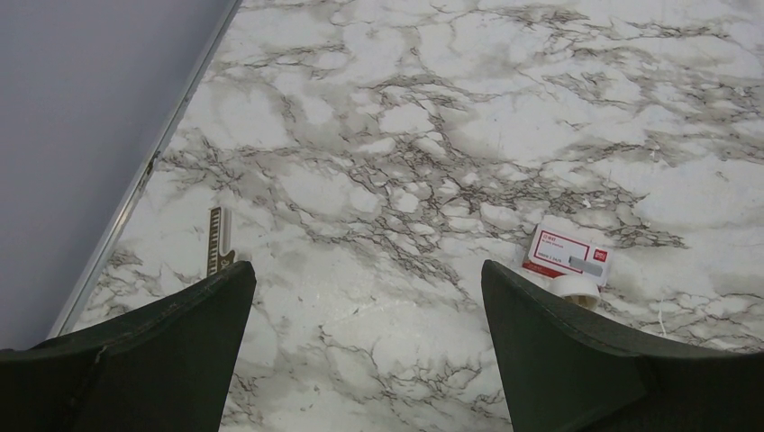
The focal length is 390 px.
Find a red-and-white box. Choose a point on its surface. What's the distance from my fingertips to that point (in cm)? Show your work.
Where the fingertips would meet: pixel (366, 270), depth ≈ 14.9 cm
Red-and-white box: pixel (560, 256), depth ≈ 34.1 cm
Forward = object depth - fingertip depth = 34.1 - 14.9 = 19.2 cm
Right of the fingertips ≈ 16.1 cm
Down from the fingertips ≈ 1.2 cm
Distance = sqrt(forward^2 + right^2 + down^2) = sqrt(19.2^2 + 16.1^2 + 1.2^2) = 25.1 cm
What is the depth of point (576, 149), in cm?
39.1
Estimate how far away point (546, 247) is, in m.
0.345
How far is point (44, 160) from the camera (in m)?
0.380
